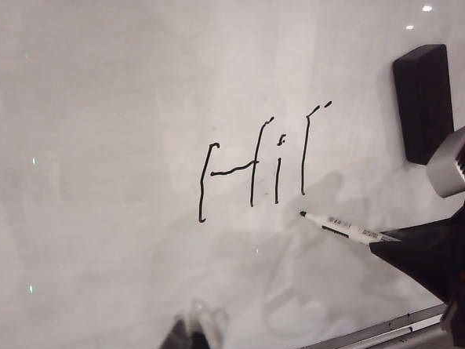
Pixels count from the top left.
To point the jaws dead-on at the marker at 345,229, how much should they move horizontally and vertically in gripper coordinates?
Right 13 centimeters, then down 12 centimeters
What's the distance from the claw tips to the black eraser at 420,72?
About 37 centimeters
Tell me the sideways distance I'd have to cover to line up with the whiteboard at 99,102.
Left 8 centimeters
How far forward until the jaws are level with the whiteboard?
About 20 centimeters
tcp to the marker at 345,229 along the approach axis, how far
About 22 centimeters
